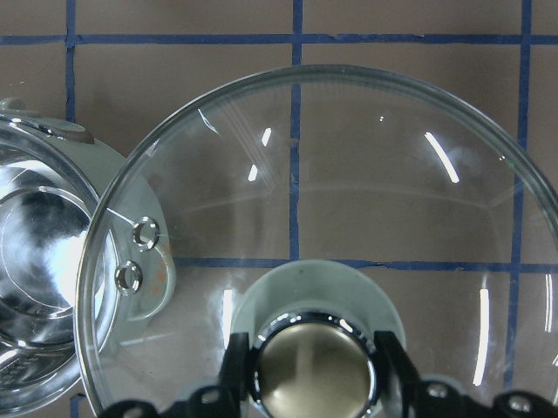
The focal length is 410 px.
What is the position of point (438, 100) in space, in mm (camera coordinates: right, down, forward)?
(74, -51, 190)

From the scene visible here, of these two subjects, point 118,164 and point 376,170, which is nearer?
point 118,164

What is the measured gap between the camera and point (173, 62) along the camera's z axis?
43.2 cm

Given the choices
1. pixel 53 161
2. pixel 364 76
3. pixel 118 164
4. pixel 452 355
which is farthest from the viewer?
pixel 452 355

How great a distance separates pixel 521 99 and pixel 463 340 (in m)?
0.262

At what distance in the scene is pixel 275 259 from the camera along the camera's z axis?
43.1cm

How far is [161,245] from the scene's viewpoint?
23.1cm

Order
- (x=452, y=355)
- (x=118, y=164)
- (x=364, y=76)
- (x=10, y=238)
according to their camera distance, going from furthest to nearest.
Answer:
(x=452, y=355) > (x=10, y=238) > (x=118, y=164) > (x=364, y=76)

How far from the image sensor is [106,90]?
43.6 centimetres

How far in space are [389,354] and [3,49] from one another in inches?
19.89

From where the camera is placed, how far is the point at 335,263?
165 millimetres

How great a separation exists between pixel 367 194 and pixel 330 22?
18.5 cm

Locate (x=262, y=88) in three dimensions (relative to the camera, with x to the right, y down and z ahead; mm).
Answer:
(-9, -60, 201)

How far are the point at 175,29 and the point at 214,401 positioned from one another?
414 millimetres

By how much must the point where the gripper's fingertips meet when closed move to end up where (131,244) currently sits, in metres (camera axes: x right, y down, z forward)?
(-0.092, -0.039, 0.057)

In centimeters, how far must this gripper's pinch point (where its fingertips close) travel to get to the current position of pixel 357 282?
3.4

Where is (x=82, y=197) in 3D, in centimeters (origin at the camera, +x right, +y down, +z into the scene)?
(-15.3, -0.9, 31.2)

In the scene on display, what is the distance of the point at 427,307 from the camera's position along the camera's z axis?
0.436 meters

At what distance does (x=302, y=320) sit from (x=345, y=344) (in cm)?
1.6

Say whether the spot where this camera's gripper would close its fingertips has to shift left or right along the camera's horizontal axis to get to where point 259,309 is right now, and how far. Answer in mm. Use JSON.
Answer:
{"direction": "left", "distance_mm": 20}

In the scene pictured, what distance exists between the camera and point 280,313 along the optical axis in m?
0.149

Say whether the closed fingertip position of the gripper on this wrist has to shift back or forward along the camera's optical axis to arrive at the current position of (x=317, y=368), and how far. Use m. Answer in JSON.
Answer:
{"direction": "back", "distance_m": 0.025}

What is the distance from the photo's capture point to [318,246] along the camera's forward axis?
17.27 inches

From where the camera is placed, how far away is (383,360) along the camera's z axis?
0.139m

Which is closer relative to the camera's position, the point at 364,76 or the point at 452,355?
the point at 364,76

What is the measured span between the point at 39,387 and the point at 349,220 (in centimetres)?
31.8

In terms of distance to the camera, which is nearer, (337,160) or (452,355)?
(337,160)
